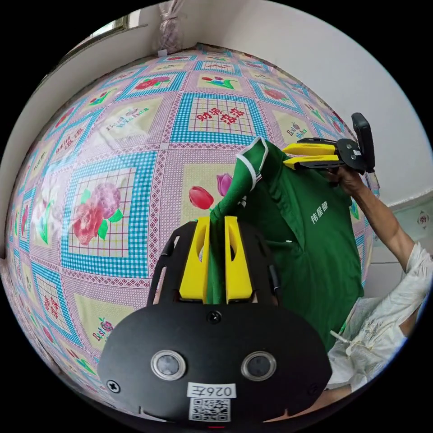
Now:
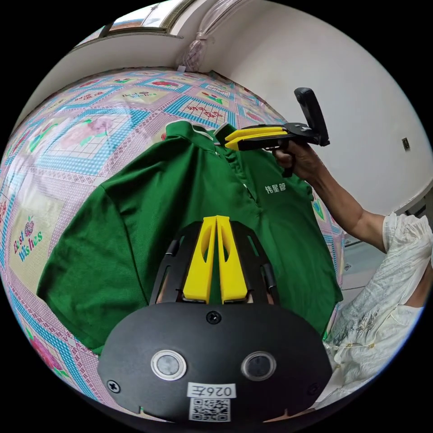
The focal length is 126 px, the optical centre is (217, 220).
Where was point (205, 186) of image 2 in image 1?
hidden
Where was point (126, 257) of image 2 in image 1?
hidden
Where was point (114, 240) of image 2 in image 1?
hidden
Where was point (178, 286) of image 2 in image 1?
on the gripper
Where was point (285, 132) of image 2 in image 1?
moved
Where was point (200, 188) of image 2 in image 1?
hidden
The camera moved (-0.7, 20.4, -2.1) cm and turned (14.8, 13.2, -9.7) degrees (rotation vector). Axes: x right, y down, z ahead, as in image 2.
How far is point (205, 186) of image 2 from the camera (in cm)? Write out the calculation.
In image 1: hidden, so can't triangulate
Estimated depth ≈ 22.4 cm
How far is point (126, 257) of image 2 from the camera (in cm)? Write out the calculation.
In image 1: hidden, so can't triangulate
Estimated depth ≈ 13.0 cm
